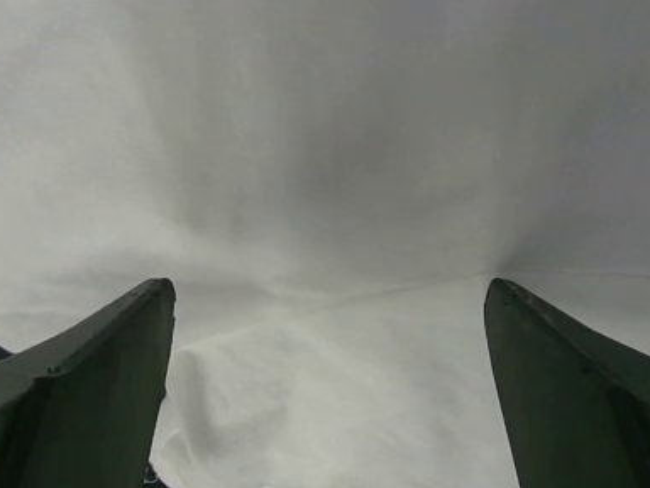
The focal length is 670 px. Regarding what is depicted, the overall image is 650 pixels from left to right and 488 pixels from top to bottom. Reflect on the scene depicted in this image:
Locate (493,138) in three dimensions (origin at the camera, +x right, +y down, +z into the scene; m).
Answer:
(0.035, -0.022, 0.138)

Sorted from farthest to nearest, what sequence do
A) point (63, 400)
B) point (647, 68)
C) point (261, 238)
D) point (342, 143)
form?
point (261, 238)
point (342, 143)
point (647, 68)
point (63, 400)

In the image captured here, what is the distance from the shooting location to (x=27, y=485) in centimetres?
8.1

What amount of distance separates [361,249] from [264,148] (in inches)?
1.35

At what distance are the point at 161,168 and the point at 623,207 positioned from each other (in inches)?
4.33

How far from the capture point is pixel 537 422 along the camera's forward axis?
0.374 ft

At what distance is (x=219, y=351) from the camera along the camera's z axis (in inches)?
7.92

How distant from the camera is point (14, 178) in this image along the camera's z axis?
188 millimetres

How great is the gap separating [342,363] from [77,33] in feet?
0.361

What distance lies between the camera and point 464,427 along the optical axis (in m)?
0.186

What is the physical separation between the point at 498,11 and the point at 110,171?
0.107 meters

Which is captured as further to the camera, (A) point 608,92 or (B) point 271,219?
(B) point 271,219

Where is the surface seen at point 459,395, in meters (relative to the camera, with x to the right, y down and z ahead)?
(0.036, 0.041, 0.181)

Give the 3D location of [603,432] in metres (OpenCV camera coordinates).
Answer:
(0.036, 0.024, 0.086)

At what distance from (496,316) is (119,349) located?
0.077 meters

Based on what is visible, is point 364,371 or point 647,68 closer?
point 647,68

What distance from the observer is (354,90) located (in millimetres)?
142

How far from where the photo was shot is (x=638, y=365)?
0.309 ft

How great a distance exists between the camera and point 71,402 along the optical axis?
9.4 centimetres

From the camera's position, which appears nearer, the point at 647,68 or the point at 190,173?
the point at 647,68

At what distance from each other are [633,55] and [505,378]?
0.067 m

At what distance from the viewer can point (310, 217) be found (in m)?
0.164

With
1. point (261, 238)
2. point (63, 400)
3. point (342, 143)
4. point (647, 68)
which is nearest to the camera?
point (63, 400)
